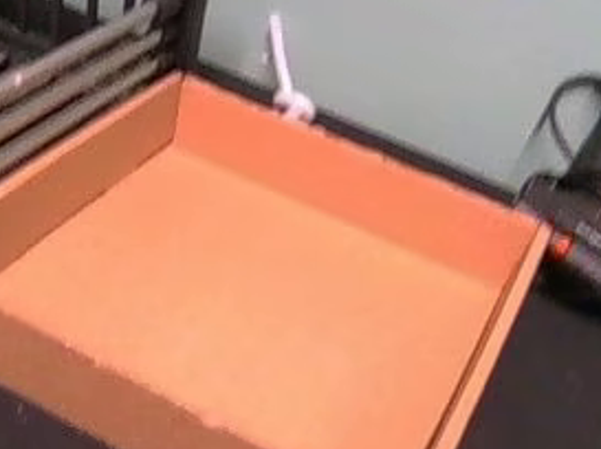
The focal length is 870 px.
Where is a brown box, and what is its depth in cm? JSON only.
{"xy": [243, 298], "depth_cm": 38.2}
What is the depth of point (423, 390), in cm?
35.7
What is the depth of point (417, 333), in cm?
38.4
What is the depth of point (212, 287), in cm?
38.4
